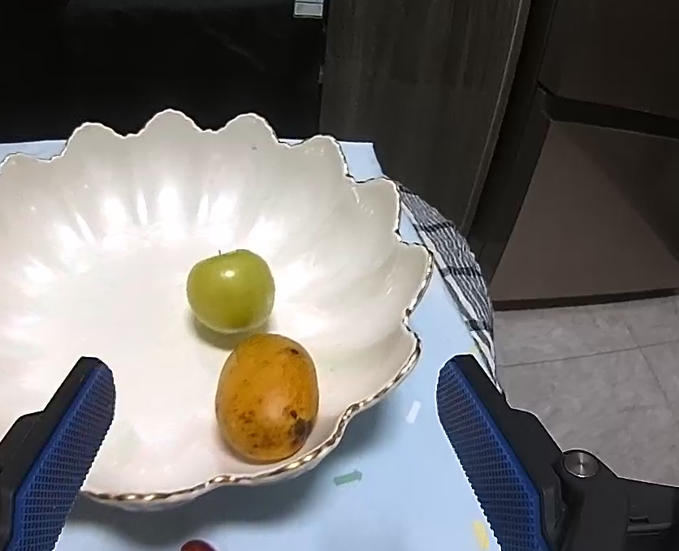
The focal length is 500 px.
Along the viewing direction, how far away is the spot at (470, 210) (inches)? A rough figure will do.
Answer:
38 inches.
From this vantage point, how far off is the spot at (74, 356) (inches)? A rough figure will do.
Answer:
10 inches.
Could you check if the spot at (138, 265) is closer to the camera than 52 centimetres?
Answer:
Yes.
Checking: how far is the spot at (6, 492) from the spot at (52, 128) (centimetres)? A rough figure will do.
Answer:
84 centimetres.
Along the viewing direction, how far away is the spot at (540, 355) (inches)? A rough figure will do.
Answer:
38 inches.
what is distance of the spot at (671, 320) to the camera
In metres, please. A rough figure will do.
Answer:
1.07 metres.
